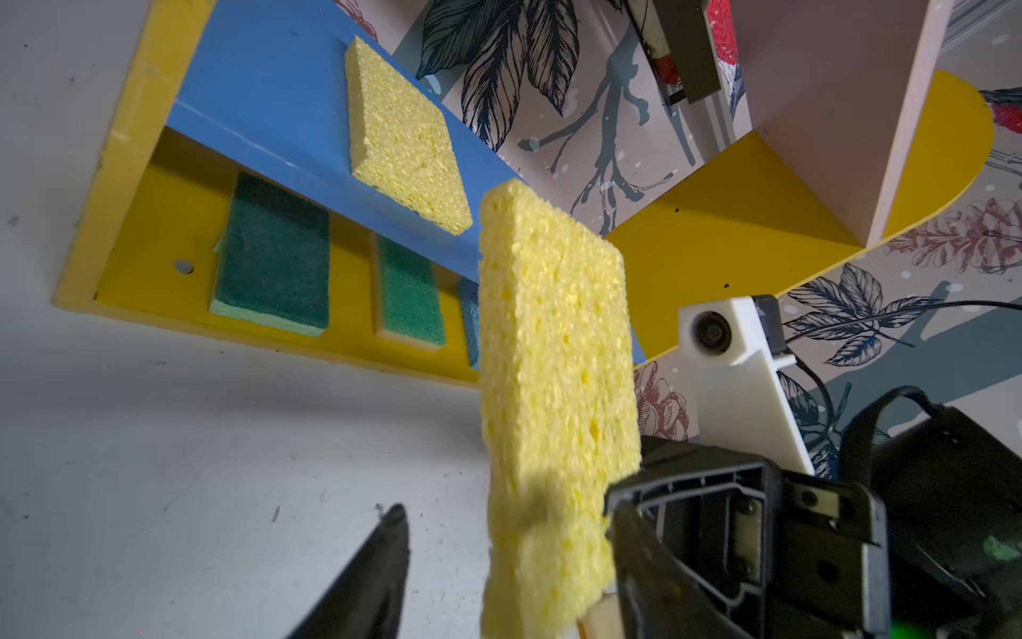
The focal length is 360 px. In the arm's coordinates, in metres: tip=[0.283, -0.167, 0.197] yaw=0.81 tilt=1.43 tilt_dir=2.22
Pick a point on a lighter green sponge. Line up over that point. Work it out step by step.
Lighter green sponge: pixel (412, 299)
Where the gripper would land: (509, 515)
Error right in the picture ~ 0.020 m (measured parallel to the ground, though from here the point appears left of the landing spot)
Error up in the picture ~ 0.237 m
Picture right, in the arm's axes = (cos(yaw), sin(yaw)) = (cos(0.81), sin(0.81)) = (0.689, 0.724)
Picture up, in the arm's axes = (-sin(yaw), cos(yaw)) = (-0.724, 0.689)
Move = error right * picture right + error up * picture up = 0.020 * (0.689, 0.724) + 0.237 * (-0.724, 0.689) = (-0.158, 0.178) m
New position = tip + move = (0.283, -0.167) + (-0.158, 0.178) = (0.125, 0.011) m
Length of the move = sqrt((-0.158)**2 + 0.178**2) = 0.238 m
Lined up to begin with (within 0.02 m)? 0.238 >= 0.02, so no
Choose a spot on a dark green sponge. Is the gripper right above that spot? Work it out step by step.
Dark green sponge: pixel (271, 259)
Where the gripper would land: (509, 515)
Error right in the picture ~ -0.088 m
Error up in the picture ~ 0.179 m
Picture right, in the arm's axes = (cos(yaw), sin(yaw)) = (cos(0.81), sin(0.81)) = (0.689, 0.724)
Picture up, in the arm's axes = (-sin(yaw), cos(yaw)) = (-0.724, 0.689)
Move = error right * picture right + error up * picture up = -0.088 * (0.689, 0.724) + 0.179 * (-0.724, 0.689) = (-0.190, 0.060) m
New position = tip + move = (0.283, -0.167) + (-0.190, 0.060) = (0.093, -0.107) m
Length of the move = sqrt((-0.190)**2 + 0.060**2) = 0.199 m
Lined up (within 0.02 m)? 0.199 >= 0.02, so no
